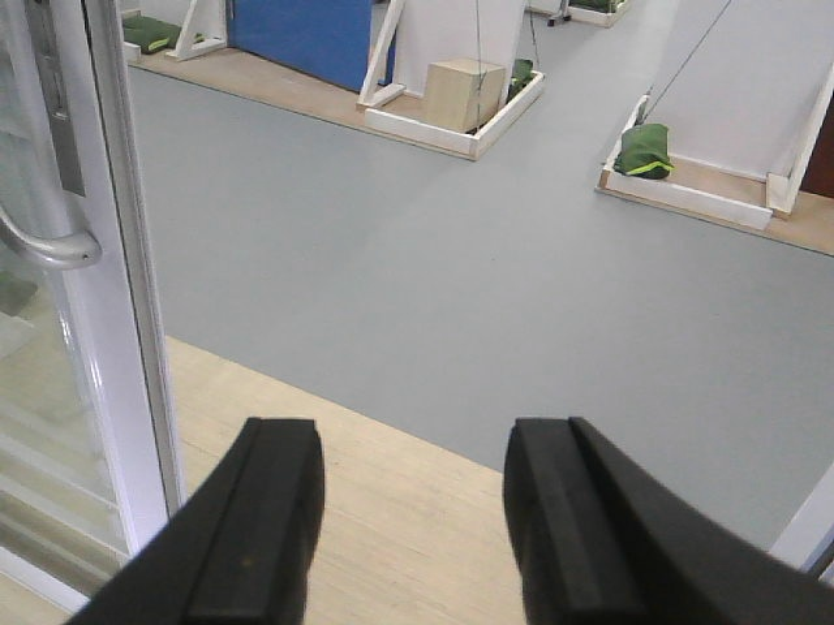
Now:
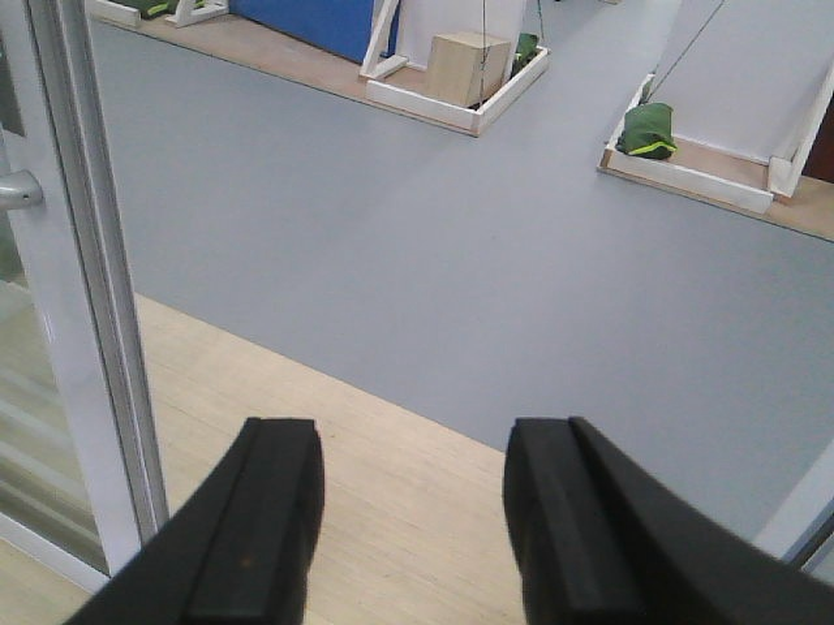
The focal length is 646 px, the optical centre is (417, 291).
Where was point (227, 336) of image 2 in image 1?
[230, 365]
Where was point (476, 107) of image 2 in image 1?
[473, 132]
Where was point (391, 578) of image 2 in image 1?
[399, 608]
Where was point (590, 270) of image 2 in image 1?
[592, 290]
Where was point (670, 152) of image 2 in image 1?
[667, 172]
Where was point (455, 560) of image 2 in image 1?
[463, 588]
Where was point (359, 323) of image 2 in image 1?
[361, 349]
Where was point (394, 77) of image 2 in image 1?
[391, 105]
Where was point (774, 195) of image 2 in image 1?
[773, 212]
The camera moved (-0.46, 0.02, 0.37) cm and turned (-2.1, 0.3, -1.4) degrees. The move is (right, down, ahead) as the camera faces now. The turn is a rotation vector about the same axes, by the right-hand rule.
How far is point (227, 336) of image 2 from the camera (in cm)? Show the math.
In image 1: (230, 365)
Lens distortion: small
Without the rotation = (230, 365) rotated by (2.1, -0.3, 1.4) degrees = (226, 337)
Shift in x = 226 − 227 = -1 px, too small to triangulate
Depth ≈ 160.3 cm
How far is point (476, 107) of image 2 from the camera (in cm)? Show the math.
In image 1: (473, 132)
Lens distortion: small
Without the rotation = (473, 132) rotated by (2.1, -0.3, 1.4) degrees = (474, 108)
Shift in x = 474 − 476 = -2 px, too small to triangulate
Depth ≈ 302.6 cm
